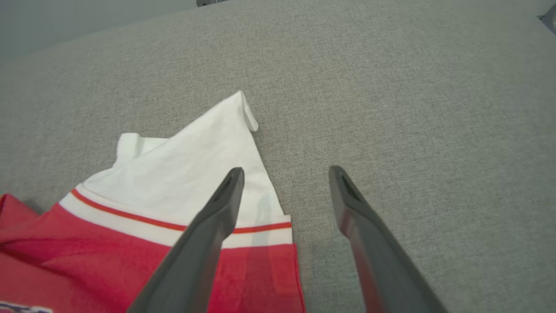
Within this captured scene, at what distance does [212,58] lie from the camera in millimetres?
212

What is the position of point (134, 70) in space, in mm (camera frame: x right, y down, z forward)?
(-147, -88, 215)

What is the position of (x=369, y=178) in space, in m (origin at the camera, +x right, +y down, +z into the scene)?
(0.066, 0.016, 0.151)

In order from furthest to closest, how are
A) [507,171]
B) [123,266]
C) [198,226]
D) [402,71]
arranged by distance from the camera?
[402,71], [507,171], [123,266], [198,226]

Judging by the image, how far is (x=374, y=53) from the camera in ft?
0.655

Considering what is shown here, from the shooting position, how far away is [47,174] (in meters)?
0.172

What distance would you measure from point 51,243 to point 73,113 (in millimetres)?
129

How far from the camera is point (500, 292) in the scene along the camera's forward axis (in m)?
0.122

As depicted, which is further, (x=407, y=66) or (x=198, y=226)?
(x=407, y=66)

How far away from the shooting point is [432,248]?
13.3cm

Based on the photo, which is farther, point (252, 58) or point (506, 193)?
point (252, 58)

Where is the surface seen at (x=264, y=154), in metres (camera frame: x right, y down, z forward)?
(-0.009, 0.000, 0.163)

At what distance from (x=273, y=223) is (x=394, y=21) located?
0.238 meters

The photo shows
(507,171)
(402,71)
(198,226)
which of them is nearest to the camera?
(198,226)

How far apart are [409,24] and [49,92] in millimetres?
387

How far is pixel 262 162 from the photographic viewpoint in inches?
6.31

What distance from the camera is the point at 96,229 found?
133 mm

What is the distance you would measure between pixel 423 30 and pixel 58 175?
36.5 centimetres

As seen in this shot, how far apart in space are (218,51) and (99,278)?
0.681 ft

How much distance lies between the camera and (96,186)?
0.463 ft

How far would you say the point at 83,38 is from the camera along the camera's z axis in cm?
26.2

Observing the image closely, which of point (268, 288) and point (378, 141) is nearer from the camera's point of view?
point (268, 288)

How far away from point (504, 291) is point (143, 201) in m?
0.239
